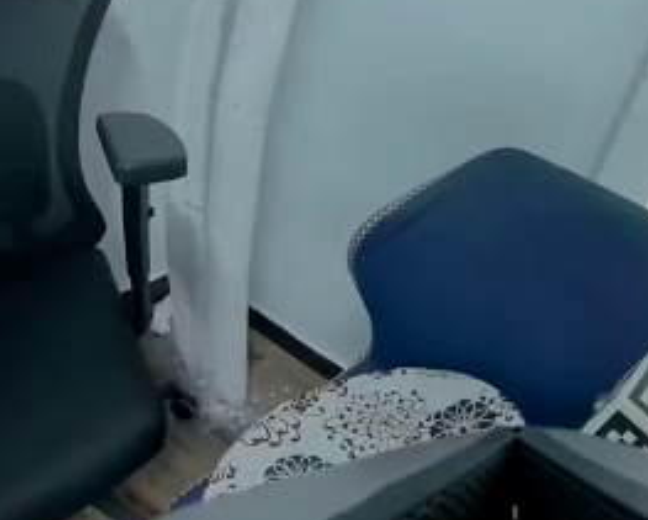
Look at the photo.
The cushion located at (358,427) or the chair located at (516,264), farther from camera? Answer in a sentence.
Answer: That's the cushion.
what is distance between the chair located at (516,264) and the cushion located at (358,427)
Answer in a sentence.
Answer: It comes to 29.4 cm.
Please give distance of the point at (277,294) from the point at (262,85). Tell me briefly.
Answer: Best guess: 62.7 cm.
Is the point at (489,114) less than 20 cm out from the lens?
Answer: No
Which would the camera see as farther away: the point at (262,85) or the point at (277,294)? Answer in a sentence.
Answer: The point at (277,294) is more distant.
